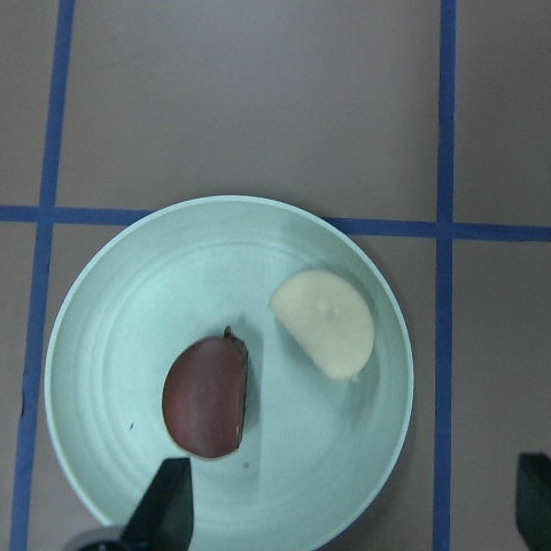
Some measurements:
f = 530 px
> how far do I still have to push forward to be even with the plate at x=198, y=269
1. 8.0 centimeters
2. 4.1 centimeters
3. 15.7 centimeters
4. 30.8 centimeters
3
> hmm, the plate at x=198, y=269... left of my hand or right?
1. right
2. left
2
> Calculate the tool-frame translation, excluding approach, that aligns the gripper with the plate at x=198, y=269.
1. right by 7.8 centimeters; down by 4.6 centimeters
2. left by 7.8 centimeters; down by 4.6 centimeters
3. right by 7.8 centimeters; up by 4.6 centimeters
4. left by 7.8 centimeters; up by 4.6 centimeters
4
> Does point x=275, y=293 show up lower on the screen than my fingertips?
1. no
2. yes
1
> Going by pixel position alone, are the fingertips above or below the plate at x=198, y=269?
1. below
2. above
1
